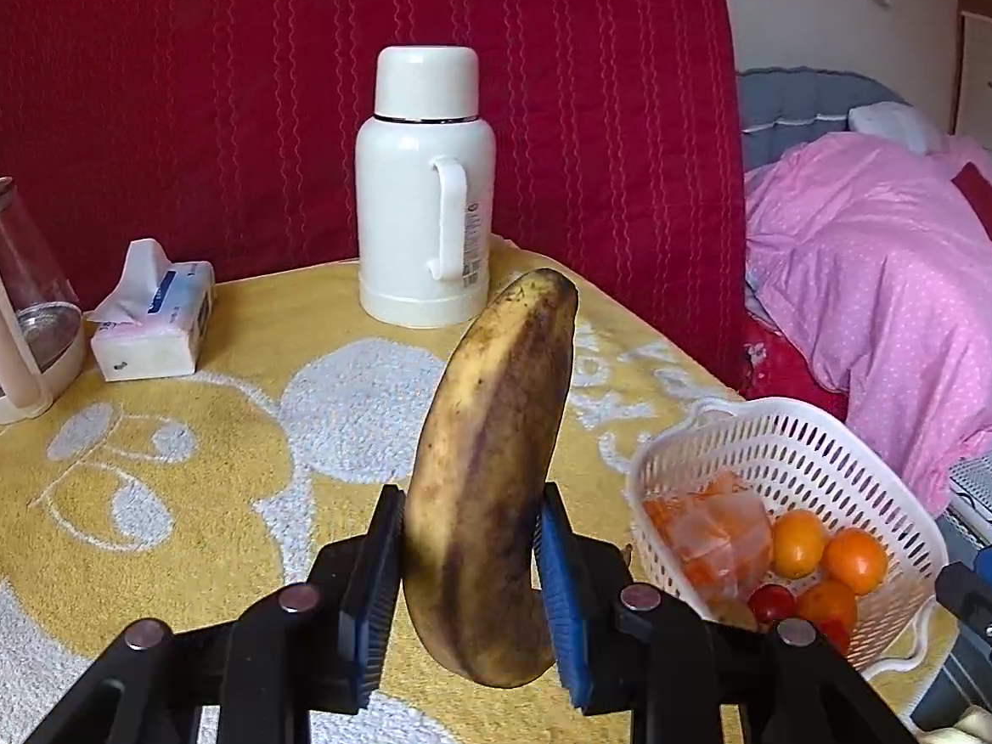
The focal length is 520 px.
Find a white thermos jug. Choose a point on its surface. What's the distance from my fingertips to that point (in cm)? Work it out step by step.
Where the fingertips would meet: at (467, 501), depth: about 13.1 cm
White thermos jug: at (423, 187), depth: about 39.5 cm
Ahead = object depth - fingertip depth = 39.5 - 13.1 = 26.4 cm
Right of the fingertips: about -3.5 cm
Down from the fingertips: about -17.5 cm
Total distance = sqrt(ahead^2 + right^2 + down^2) = sqrt(26.4^2 + (-3.5)^2 + (-17.5)^2) = 31.9 cm
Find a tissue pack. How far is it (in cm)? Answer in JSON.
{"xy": [156, 313], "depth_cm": 37.7}
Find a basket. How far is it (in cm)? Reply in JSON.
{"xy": [804, 459], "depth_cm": 27.7}
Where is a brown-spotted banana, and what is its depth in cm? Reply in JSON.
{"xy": [487, 475], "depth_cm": 10.3}
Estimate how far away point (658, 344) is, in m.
0.472
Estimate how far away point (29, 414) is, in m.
0.325
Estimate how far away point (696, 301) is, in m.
1.086
